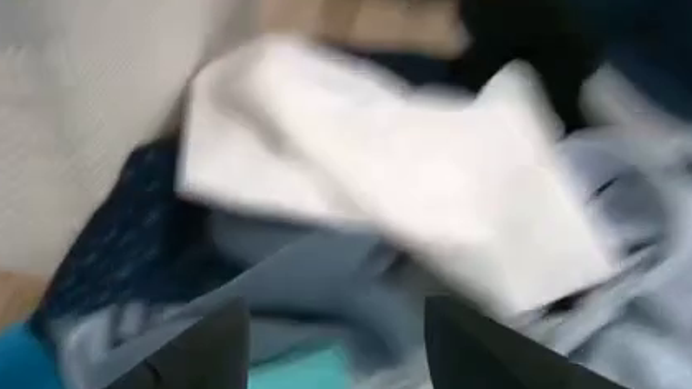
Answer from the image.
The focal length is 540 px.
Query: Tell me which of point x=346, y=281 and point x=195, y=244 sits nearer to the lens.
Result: point x=346, y=281
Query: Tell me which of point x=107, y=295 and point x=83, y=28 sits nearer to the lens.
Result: point x=83, y=28
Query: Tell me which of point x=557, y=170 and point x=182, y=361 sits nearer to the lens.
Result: point x=182, y=361
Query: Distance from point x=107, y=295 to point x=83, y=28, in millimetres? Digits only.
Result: 120
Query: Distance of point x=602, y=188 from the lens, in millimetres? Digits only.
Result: 325
